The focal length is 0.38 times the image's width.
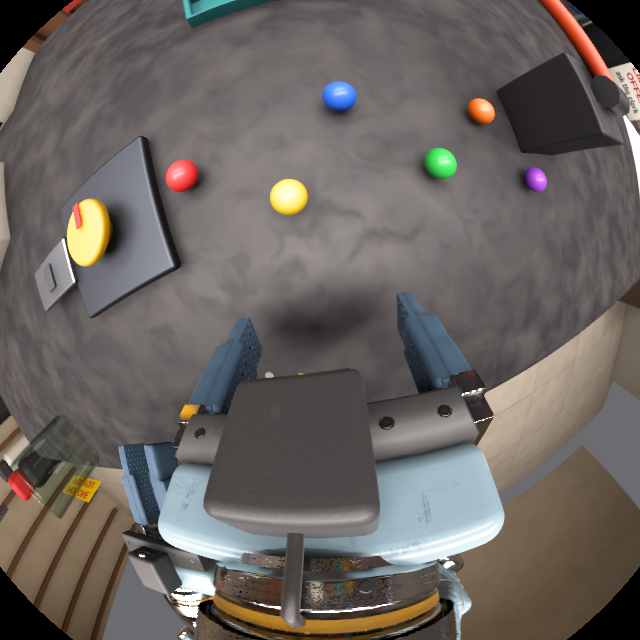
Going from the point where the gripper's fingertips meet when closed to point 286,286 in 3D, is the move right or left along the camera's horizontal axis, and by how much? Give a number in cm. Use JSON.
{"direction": "left", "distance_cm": 2.9}

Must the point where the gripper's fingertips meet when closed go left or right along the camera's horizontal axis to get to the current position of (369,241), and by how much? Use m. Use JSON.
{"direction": "right", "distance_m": 0.034}

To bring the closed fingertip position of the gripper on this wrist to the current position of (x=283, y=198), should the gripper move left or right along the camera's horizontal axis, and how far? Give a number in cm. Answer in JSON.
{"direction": "left", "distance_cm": 2.6}

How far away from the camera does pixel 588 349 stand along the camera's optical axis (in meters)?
1.191

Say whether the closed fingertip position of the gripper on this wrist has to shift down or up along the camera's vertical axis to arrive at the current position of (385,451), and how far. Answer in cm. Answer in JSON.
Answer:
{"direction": "down", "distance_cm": 3.2}

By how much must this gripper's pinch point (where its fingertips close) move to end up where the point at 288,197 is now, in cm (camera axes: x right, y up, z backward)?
(-2.3, 8.0, 1.8)

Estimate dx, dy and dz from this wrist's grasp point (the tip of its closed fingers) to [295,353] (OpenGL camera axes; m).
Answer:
(-0.024, -0.026, -0.043)

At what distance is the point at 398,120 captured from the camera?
0.143 metres

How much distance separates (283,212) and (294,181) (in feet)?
0.074

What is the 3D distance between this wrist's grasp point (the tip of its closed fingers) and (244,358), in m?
0.056

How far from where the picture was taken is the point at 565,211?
16.4cm

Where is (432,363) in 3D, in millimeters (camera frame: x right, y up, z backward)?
(46, -18, -92)

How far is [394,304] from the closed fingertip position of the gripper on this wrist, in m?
0.068

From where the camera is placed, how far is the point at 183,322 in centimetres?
18.8

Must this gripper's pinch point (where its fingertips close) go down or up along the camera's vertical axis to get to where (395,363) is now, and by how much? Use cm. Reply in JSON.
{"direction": "down", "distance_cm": 3.7}

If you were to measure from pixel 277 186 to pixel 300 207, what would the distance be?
2.1 cm

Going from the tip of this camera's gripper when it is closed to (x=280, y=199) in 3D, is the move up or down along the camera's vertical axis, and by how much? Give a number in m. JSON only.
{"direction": "up", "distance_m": 0.079}

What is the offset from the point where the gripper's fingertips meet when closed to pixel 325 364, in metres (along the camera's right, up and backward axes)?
(0.001, -0.036, -0.047)

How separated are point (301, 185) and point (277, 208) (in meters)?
0.022

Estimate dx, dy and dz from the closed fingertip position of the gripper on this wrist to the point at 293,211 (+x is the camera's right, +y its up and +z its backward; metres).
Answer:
(-0.021, 0.074, 0.009)
